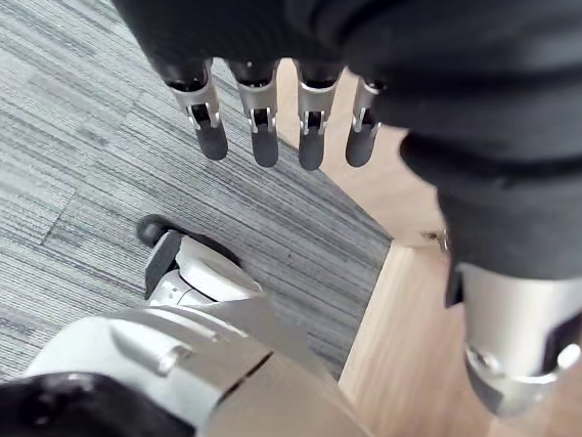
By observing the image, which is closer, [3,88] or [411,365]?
[3,88]

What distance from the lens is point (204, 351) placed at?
0.13 metres

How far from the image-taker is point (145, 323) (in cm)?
13.6

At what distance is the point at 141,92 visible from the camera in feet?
1.82

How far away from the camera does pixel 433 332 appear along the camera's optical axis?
62.6cm

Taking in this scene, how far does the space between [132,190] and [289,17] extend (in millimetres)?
560

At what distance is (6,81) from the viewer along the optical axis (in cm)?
49.3

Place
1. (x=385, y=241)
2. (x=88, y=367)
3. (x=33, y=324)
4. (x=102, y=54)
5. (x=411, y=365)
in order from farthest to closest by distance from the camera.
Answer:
(x=385, y=241)
(x=411, y=365)
(x=102, y=54)
(x=33, y=324)
(x=88, y=367)

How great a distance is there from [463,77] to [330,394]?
161 mm

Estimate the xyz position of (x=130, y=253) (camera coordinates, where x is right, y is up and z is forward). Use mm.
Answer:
(-268, -58, 526)

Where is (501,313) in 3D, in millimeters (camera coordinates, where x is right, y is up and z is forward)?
(36, -16, 52)

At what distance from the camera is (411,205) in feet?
1.63

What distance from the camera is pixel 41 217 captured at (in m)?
0.49

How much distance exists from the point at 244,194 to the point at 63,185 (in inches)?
11.34

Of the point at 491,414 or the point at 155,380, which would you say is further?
the point at 491,414

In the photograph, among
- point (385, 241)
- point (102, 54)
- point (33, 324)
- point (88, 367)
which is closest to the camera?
point (88, 367)

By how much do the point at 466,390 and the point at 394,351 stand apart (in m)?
0.20

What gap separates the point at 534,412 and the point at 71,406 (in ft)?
2.62

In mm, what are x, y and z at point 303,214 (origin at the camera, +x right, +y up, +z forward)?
(26, 9, 629)

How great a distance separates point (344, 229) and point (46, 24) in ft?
2.08

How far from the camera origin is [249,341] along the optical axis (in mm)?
164

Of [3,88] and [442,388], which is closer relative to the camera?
[3,88]

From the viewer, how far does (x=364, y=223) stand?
26.54 inches
